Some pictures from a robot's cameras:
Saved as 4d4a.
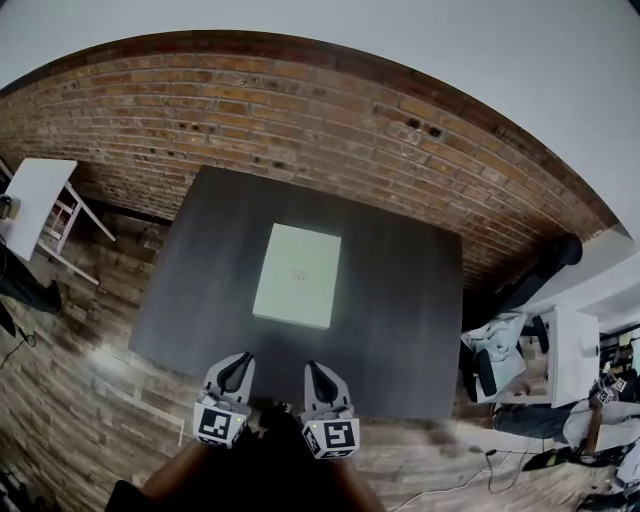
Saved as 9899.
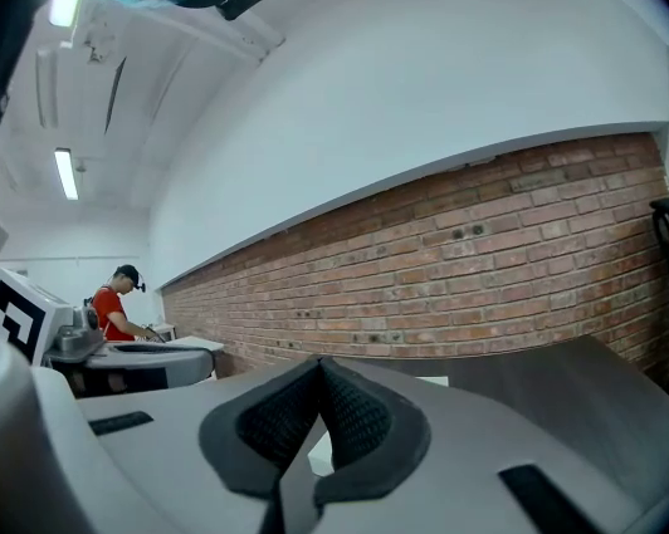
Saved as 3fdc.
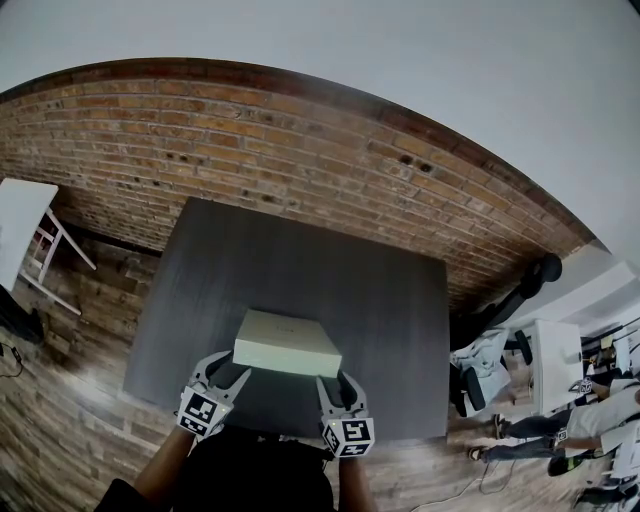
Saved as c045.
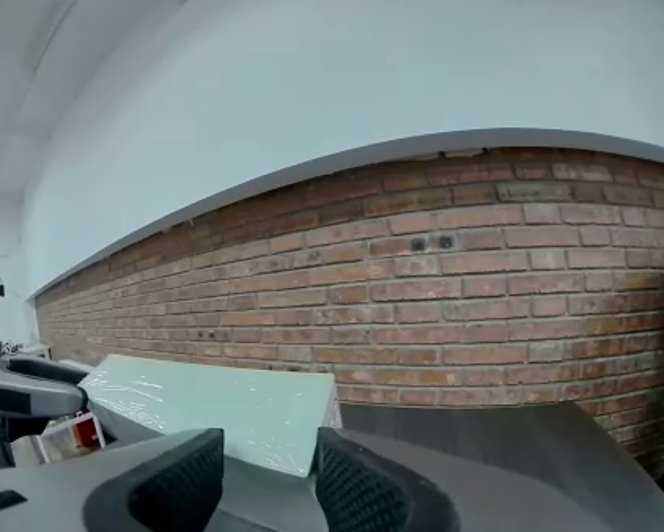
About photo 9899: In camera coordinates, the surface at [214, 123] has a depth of 1.23m.
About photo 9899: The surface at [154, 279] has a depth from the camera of 2.53m.
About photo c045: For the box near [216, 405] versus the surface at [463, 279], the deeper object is the surface at [463, 279].
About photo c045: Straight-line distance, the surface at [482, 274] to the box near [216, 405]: 0.68m.
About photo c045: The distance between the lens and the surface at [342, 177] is 0.71m.
